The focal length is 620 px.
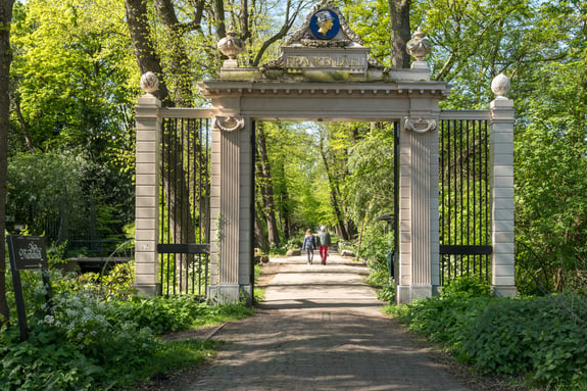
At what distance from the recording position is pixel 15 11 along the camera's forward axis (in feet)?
40.7

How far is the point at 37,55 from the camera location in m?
28.9

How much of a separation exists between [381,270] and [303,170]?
2630 cm

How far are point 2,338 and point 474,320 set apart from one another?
584 cm

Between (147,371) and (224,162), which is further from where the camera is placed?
(224,162)

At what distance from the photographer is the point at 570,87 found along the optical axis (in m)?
15.8

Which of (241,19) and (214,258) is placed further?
(241,19)

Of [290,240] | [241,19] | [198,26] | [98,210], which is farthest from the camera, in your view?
[290,240]

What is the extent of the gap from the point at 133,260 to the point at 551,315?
9506 mm

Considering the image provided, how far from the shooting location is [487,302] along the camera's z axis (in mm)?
9812

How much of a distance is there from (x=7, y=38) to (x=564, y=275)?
36.7 feet

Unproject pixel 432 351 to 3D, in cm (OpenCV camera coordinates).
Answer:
(203, 228, 911)

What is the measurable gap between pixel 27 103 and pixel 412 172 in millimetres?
23366

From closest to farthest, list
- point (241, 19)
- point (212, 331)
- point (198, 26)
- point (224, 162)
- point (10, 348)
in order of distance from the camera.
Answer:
point (10, 348)
point (212, 331)
point (224, 162)
point (198, 26)
point (241, 19)

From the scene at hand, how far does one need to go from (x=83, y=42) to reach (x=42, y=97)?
333cm

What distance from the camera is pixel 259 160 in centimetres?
2957

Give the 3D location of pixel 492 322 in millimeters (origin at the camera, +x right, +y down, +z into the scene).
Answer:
(2637, 1676, 8203)

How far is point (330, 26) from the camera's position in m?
12.6

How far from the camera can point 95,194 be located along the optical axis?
29405 mm

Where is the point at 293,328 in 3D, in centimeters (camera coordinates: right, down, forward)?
(0, 230, 1091)

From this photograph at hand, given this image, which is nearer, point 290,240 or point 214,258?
point 214,258

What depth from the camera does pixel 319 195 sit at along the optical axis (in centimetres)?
4748

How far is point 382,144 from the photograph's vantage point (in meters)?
19.3
